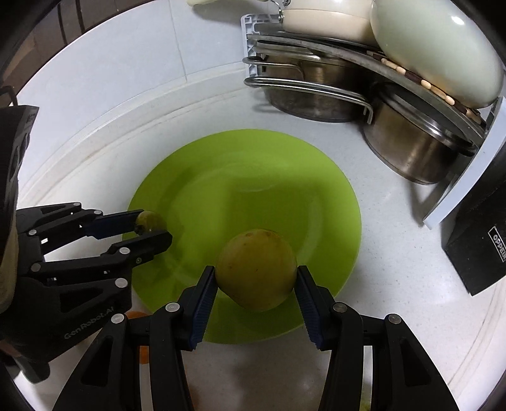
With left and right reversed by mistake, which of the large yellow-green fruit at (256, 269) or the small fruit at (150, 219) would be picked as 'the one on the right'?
the small fruit
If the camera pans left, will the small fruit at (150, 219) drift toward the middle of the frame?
yes
